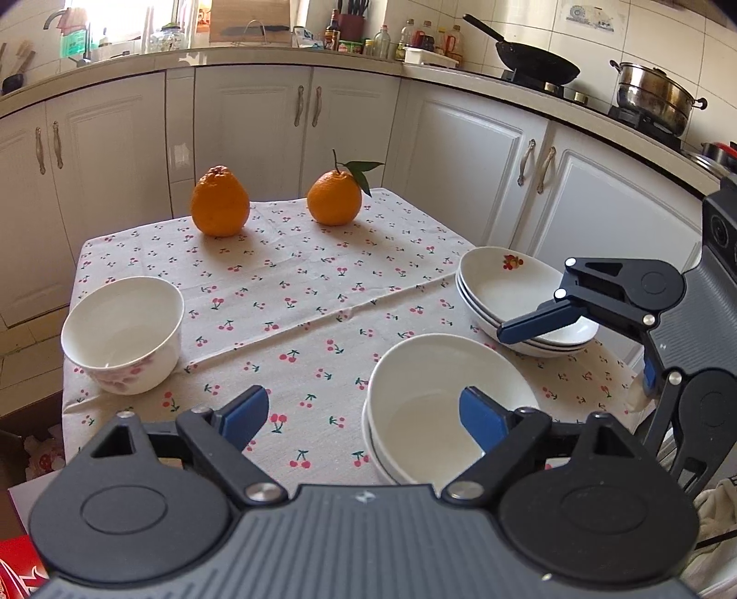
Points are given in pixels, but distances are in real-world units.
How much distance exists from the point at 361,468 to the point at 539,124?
93.0cm

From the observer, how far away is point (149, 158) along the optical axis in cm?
78.4

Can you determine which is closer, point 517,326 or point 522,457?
point 522,457

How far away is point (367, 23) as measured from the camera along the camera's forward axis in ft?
3.79

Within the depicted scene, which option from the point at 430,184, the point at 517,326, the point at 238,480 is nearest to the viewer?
the point at 238,480

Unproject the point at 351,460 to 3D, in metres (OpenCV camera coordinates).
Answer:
(-0.009, 0.105, 0.225)

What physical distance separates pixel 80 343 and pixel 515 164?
1023mm

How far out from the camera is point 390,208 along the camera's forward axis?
0.58 metres

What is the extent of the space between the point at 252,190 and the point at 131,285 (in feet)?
3.01

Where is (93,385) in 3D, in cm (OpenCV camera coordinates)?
(-22.7, 6.3, 21.7)

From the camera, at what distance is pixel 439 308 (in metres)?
0.38

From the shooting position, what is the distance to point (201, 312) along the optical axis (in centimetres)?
31.1

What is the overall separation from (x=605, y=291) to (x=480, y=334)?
0.18 meters

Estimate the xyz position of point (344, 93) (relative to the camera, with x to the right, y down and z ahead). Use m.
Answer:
(-0.070, -0.743, 1.012)

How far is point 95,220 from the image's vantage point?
773 millimetres

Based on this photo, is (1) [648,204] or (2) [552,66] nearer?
(1) [648,204]

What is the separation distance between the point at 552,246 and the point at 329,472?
89.1cm

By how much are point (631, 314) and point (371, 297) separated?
26.6 cm

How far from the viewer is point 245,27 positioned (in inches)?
37.68

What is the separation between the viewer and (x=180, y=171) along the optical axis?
873mm

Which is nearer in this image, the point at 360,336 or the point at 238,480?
the point at 238,480

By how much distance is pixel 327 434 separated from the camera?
238 mm

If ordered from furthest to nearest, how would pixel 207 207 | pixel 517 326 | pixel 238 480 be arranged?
pixel 207 207, pixel 517 326, pixel 238 480
